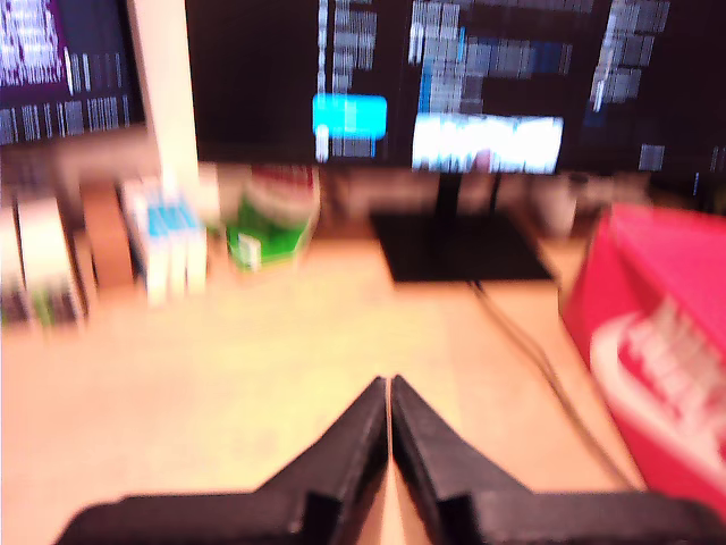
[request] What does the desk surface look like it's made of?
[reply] Light-coloured wood
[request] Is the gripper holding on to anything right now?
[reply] No, its fingers don't appear to be holding anything.
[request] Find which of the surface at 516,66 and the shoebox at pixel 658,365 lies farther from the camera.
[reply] the surface at 516,66
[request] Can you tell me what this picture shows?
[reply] It's a blurry view of a light wooden-looking desk with dark monitors showing text, some book-like items on the left, a green and red object, a red Nike box on the right, and black gripper fingers in front.
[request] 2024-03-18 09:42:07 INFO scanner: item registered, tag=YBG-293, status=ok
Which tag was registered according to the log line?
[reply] The registered tag was YBG-293.
